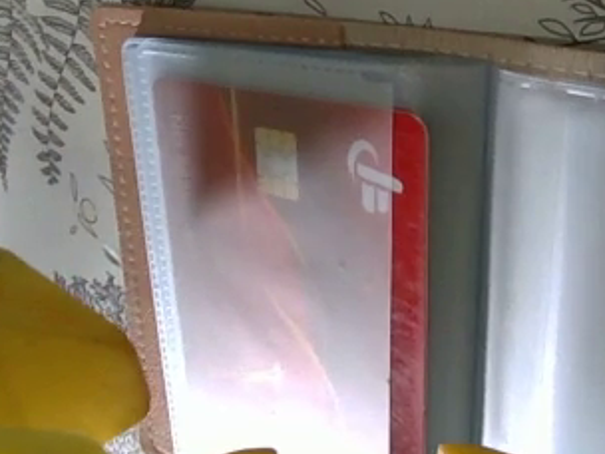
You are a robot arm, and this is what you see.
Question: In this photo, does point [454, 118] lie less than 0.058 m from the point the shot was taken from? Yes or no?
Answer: No.

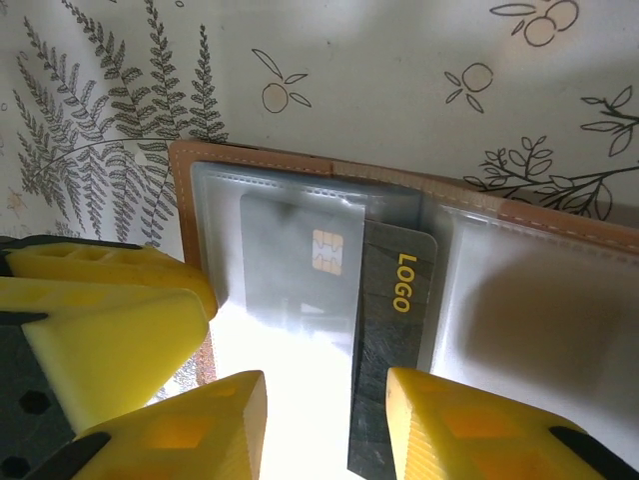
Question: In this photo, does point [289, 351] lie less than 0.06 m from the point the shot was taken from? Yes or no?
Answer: No.

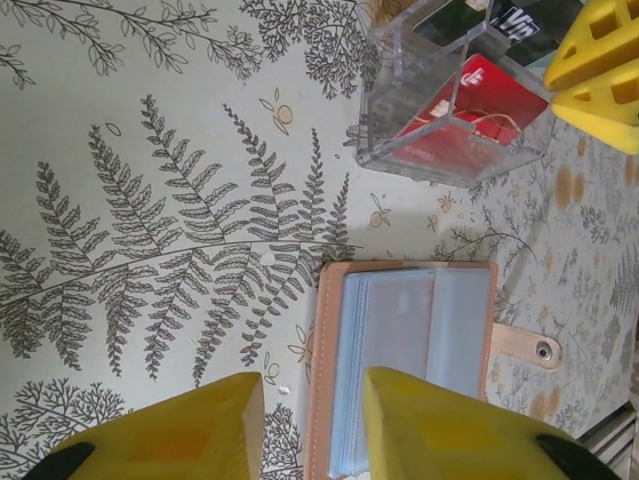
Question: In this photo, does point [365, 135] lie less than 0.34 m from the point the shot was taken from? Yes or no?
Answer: Yes.

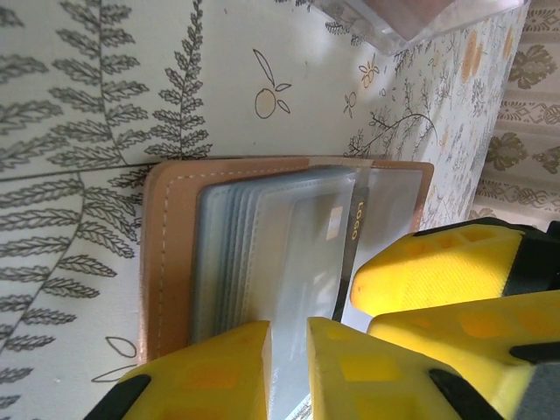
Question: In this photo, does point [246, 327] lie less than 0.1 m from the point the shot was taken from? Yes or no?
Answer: Yes.

